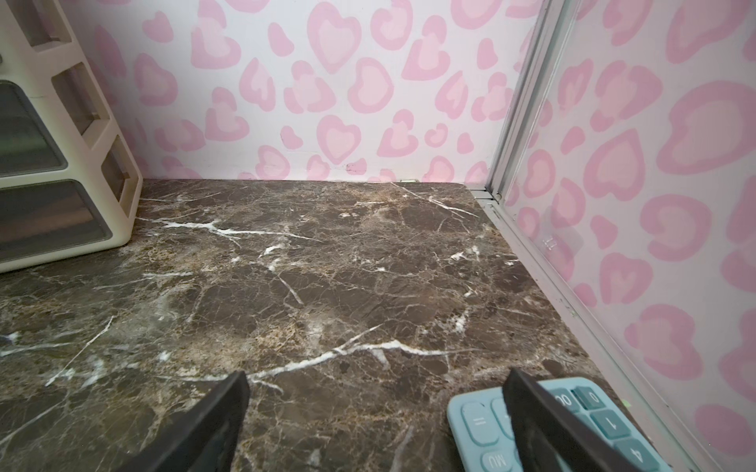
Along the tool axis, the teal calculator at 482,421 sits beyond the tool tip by 4.3 cm.
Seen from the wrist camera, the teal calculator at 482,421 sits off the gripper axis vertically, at 9.1 cm down.
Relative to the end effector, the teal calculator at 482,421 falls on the right.
